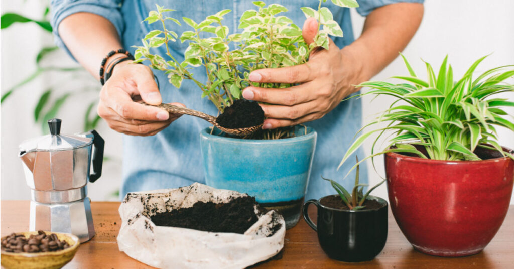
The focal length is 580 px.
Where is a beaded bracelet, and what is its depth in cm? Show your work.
Pixel: (105, 60)
Opposite edges: (100, 82), (124, 49)
Span in the image = sqrt((124 - 100)^2 + (82 - 49)^2) = 41 px
Real span: about 6.9 cm
Depth = focal length * real span / span in the image = 580 * 6.9 / 41 = 97.6 cm
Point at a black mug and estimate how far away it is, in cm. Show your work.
Pixel: (350, 230)
Opposite edges: (306, 223), (386, 236)
Span in the image = sqrt((386 - 306)^2 + (236 - 223)^2) = 81 px
Real span: about 9.9 cm
Depth = focal length * real span / span in the image = 580 * 9.9 / 81 = 70.9 cm
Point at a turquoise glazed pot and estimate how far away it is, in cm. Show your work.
Pixel: (261, 168)
Opposite edges: (202, 153), (307, 180)
Span in the image = sqrt((307 - 202)^2 + (180 - 153)^2) = 108 px
Real span: about 15.3 cm
Depth = focal length * real span / span in the image = 580 * 15.3 / 108 = 82.2 cm
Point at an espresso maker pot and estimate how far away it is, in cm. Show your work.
Pixel: (62, 179)
Opposite edges: (60, 120), (62, 232)
Span in the image = sqrt((62 - 60)^2 + (232 - 120)^2) = 112 px
Real span: about 15.2 cm
Depth = focal length * real span / span in the image = 580 * 15.2 / 112 = 78.7 cm
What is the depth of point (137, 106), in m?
0.844
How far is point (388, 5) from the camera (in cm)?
107.7
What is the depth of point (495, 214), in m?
0.712
